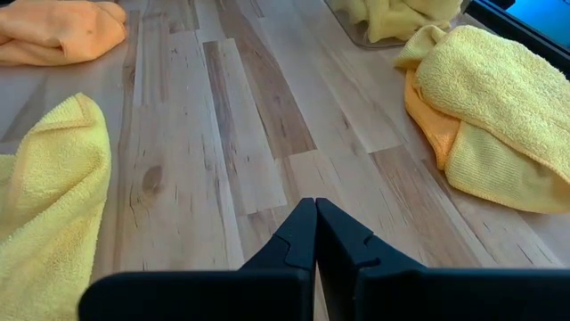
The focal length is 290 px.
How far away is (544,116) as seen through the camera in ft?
0.81

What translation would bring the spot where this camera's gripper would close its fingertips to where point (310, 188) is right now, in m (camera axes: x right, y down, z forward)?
(0.007, 0.004, 0.143)

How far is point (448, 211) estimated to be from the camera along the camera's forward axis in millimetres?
237

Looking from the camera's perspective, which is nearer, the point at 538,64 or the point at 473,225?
the point at 473,225

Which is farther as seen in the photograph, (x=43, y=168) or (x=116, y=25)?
(x=116, y=25)

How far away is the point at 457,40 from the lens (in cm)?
30.7

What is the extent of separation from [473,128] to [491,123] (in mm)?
14

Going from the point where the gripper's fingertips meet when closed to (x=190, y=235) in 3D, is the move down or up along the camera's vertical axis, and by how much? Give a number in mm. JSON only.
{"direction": "down", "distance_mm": 39}

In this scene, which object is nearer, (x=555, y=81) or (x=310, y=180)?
(x=310, y=180)

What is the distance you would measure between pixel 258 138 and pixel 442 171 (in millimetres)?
175

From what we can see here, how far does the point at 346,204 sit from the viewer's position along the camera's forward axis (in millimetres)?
242

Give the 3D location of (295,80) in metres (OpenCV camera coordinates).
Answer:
(0.006, -0.098, 0.347)

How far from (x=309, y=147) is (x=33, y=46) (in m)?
0.36

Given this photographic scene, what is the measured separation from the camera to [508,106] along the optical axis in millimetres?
249

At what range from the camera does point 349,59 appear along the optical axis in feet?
1.23

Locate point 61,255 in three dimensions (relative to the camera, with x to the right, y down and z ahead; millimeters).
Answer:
(-153, 62, 190)

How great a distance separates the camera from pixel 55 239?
0.19m

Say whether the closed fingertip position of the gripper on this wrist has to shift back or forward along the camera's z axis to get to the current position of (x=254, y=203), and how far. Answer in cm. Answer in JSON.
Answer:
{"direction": "forward", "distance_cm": 13.3}

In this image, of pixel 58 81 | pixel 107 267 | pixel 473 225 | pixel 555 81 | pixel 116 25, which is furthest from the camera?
pixel 116 25

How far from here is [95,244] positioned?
0.22m

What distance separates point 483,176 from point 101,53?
1.503ft

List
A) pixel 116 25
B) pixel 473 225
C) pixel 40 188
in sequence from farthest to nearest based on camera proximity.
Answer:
pixel 116 25
pixel 473 225
pixel 40 188

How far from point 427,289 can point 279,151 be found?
24.6 centimetres

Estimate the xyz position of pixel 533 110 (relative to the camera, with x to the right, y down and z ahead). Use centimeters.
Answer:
(21.1, -4.5, 24.9)

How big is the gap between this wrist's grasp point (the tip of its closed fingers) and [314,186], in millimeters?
144

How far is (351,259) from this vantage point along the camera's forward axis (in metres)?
0.06

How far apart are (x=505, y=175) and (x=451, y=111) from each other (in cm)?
7.2
